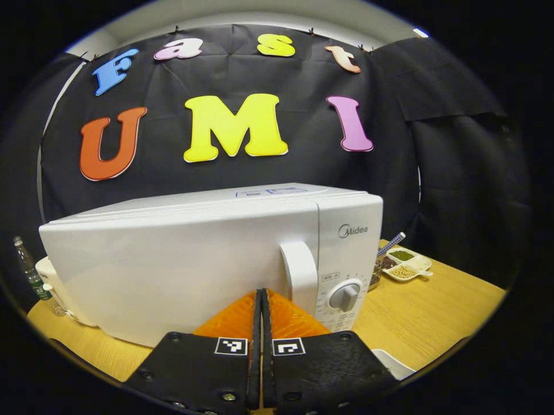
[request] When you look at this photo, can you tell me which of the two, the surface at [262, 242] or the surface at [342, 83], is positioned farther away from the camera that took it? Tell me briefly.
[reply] Farther: the surface at [342, 83]
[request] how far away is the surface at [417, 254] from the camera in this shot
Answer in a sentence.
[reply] That's 15.8 in.
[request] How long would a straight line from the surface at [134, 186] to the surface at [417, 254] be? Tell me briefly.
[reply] Looks like 34.4 in.
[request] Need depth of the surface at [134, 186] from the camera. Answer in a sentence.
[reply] It's 17.1 in away.
